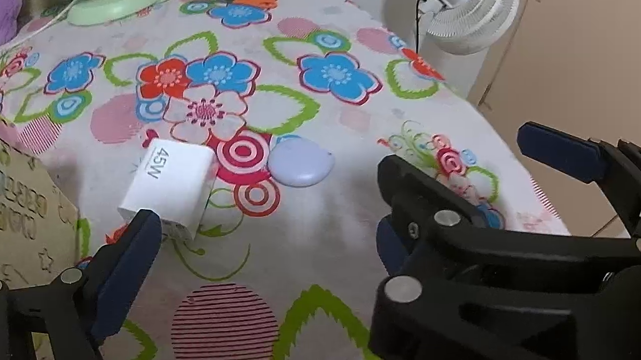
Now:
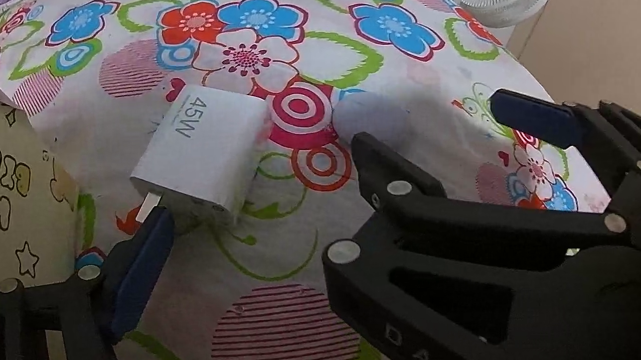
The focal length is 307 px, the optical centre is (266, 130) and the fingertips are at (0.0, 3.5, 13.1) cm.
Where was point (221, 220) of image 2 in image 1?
[183, 236]
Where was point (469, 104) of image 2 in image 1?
[394, 141]
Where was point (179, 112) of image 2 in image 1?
[150, 160]
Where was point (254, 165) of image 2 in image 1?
[206, 198]
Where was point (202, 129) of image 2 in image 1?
[166, 172]
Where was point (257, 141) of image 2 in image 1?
[205, 180]
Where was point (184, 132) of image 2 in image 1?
[153, 174]
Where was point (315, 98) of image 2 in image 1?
[256, 144]
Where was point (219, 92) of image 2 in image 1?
[179, 144]
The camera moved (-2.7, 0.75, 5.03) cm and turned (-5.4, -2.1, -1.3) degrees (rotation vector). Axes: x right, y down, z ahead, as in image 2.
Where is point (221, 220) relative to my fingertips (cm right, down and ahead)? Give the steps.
Same point in image 1: (183, 236)
Lens distortion: too large to triangulate
Depth by eye ≈ 12.5 cm
Right of the camera ≈ -1.9 cm
Down from the camera ≈ 3.8 cm
Offset = (right, down, depth) − fingertips = (-1.9, 3.8, 12.5) − (0.0, 3.5, 13.1) = (-1.9, 0.3, -0.6) cm
Between the fingers? yes
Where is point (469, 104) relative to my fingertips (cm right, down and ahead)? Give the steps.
Same point in image 1: (394, 141)
Lens distortion: too large to triangulate
Depth by eye ≈ 17.6 cm
Right of the camera ≈ 13.8 cm
Down from the camera ≈ -1.7 cm
Offset = (right, down, depth) − fingertips = (13.8, -1.7, 17.6) − (0.0, 3.5, 13.1) = (13.8, -5.2, 4.5) cm
Between the fingers? no
